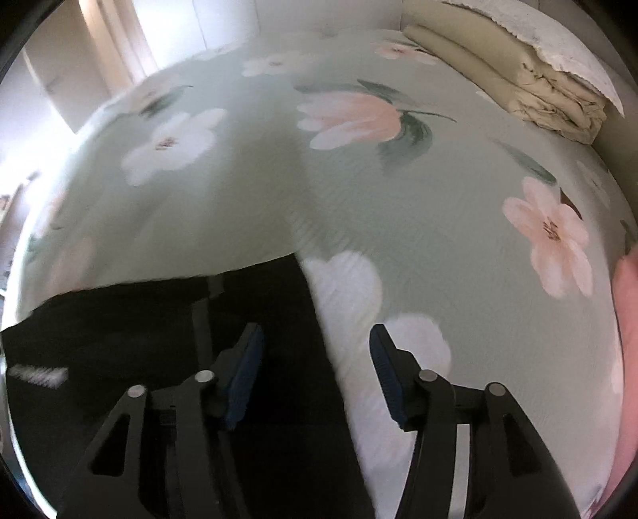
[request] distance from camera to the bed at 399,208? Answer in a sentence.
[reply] It's roughly 23.7 centimeters from the lens.
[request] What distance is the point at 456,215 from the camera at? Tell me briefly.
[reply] Maybe 23.1 centimeters.
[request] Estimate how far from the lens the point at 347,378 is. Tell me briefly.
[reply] Around 17.1 centimeters.
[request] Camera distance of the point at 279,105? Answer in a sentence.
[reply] The camera is 33.8 centimeters from the point at 279,105.
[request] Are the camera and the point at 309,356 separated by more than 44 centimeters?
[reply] no
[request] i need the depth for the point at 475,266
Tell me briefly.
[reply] Roughly 20.6 centimeters from the viewpoint.
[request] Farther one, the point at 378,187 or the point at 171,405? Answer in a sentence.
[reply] The point at 378,187 is farther.
